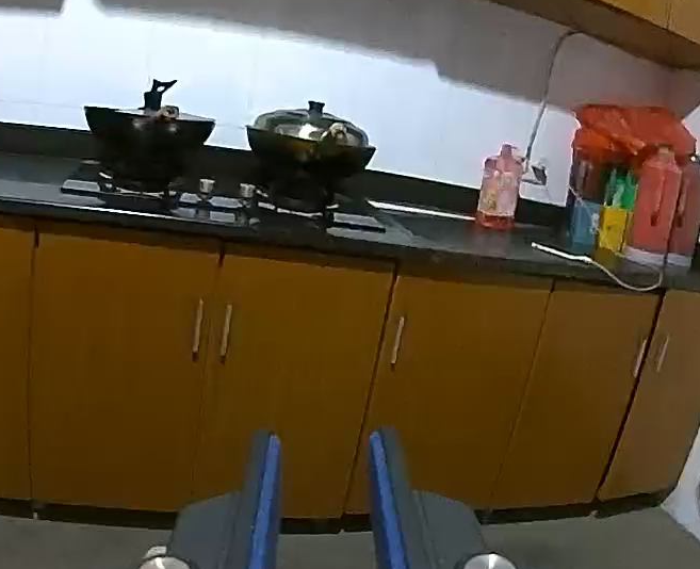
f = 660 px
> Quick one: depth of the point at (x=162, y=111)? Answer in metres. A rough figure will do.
1.4 m.
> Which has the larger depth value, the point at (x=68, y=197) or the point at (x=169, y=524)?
The point at (x=169, y=524).
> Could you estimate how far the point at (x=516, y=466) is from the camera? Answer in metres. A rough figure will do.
1.7 m.
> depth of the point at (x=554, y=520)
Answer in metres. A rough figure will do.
1.8 m.
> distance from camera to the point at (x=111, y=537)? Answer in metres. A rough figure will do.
1.4 m.
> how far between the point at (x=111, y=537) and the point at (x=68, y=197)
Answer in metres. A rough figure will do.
0.8 m.
